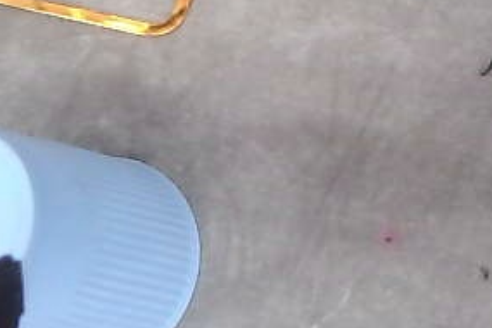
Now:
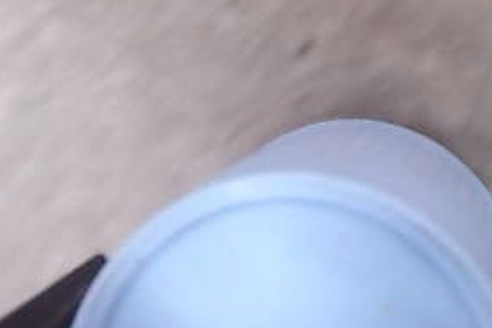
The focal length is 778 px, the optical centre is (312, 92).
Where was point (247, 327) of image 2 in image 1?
out of view
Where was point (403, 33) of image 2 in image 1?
[85, 109]
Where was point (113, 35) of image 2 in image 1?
out of view
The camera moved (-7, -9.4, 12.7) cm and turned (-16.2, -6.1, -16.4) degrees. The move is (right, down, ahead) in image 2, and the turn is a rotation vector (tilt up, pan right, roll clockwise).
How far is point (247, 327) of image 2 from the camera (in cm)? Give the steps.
Same point in image 1: out of view, so can't triangulate
Estimated depth ≈ 9.3 cm
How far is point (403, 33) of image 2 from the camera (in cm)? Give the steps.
Same point in image 1: (85, 109)
Lens distortion: small
Without the rotation = (85, 109) rotated by (16.2, 6.1, 16.4) degrees = (200, -166)
Parallax in x = 200 − 403 = -203 px
Pixels from centre = 200 − 312 = -112 px
Depth = (focal length × move right − pixels from centre × move ahead) / parallax = (778 × (-7) − (-112) × 12.7) / (-203) = (-5446 − (-1422.4)) / (-203) = -4023.6 / (-203) = 19.8 cm
